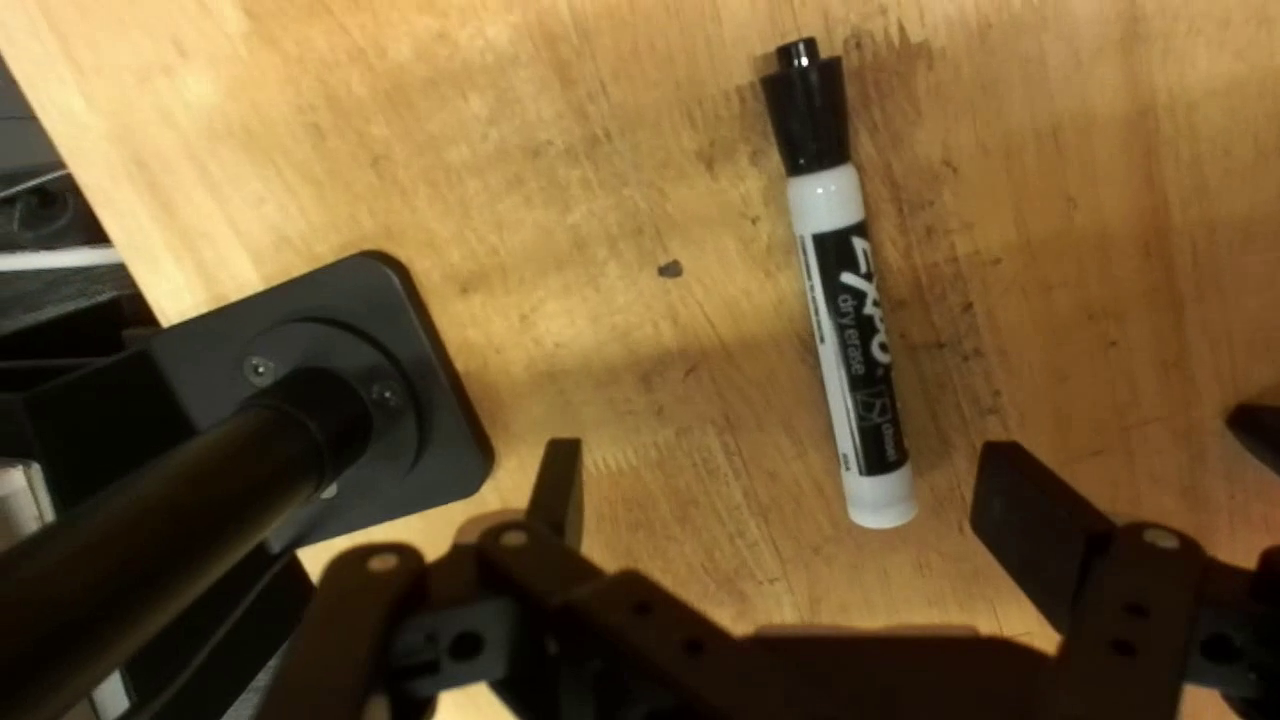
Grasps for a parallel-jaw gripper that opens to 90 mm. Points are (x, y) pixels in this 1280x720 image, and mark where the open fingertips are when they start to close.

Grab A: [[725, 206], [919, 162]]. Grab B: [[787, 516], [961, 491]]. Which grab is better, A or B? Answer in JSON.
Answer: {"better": "A", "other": "off_balance"}

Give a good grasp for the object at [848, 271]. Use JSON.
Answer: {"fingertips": [[763, 311], [921, 277]]}

